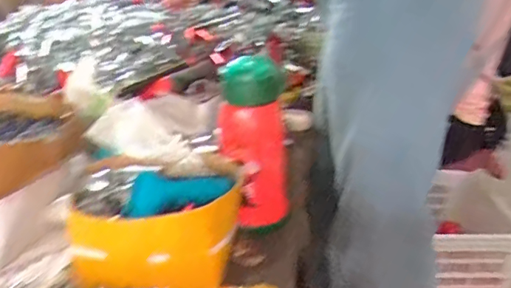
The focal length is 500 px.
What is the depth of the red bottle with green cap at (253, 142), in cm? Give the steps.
Endpoints: (251, 54), (257, 232)
True size ≈ 21.8 cm
Size in the image = sqrt((257 - 251)^2 + (232 - 54)^2) = 178 px
Depth = focal length * true size / size in the image = 500 * 21.8 / 178 = 61.2 cm
